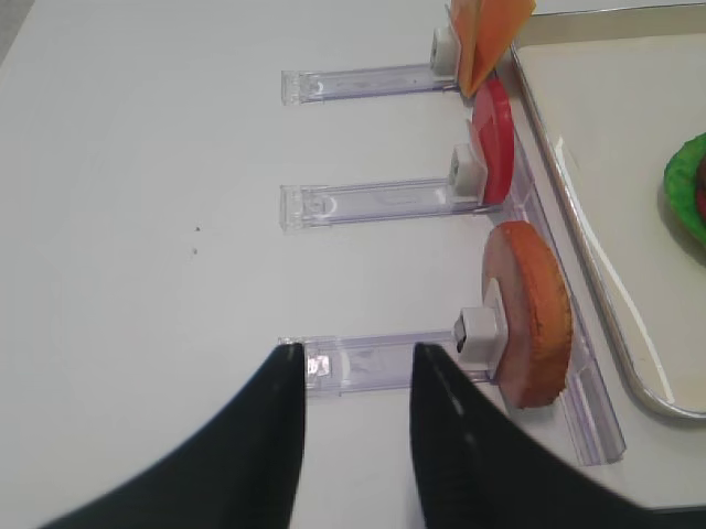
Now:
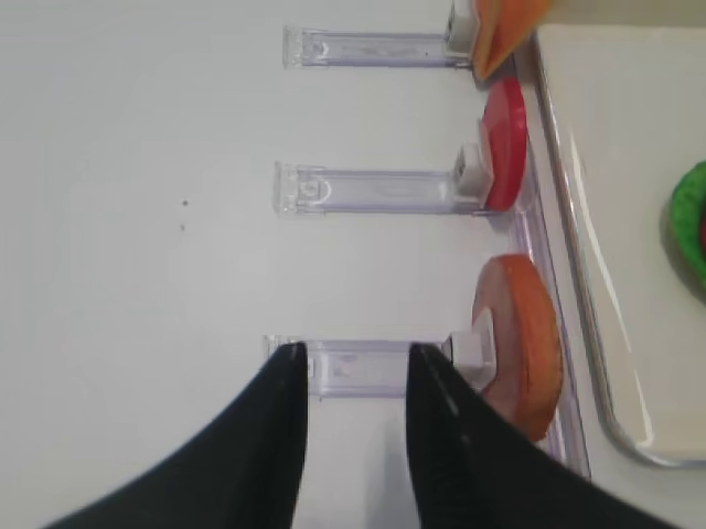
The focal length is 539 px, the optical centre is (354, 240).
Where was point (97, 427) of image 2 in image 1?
[120, 439]
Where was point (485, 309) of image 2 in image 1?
[492, 280]
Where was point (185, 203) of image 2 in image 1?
[199, 228]
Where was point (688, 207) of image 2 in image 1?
[681, 182]
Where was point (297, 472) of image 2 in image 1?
on the gripper
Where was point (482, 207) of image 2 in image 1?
[481, 204]
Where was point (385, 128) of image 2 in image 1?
[382, 146]
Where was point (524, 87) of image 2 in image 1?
[511, 100]
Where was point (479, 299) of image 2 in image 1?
[485, 277]
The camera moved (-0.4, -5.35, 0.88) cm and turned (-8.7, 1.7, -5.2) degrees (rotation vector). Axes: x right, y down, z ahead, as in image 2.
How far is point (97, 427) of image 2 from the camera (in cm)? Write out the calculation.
Match in image 1: (120, 439)
Lens distortion: small
Corrected for the turn = (120, 439) rotated by (8.7, -1.7, 5.2) degrees = (98, 331)
Parallax in y = 331 - 427 = -96 px
Pixels from centre = 331 - 240 = 91 px
Depth = (focal length * move down - pixels from centre * move ahead) / parallax = (539 * (-5.35) - 91 * 0.88) / (-96) = (-2883.65 - 80.08) / (-96) = -2963.73 / (-96) = 30.9 cm
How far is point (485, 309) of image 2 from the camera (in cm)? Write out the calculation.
Match in image 1: (492, 280)
Lens distortion: small
Corrected for the turn = (492, 280) rotated by (8.7, -1.7, 5.2) degrees = (474, 210)
Parallax in y = 210 - 309 = -99 px
Pixels from centre = 210 - 240 = -30 px
Depth = (focal length * move down - pixels from centre * move ahead) / parallax = (539 * (-5.35) - (-30) * 0.88) / (-99) = (-2883.65 - (-26.4)) / (-99) = -2857.25 / (-99) = 28.9 cm
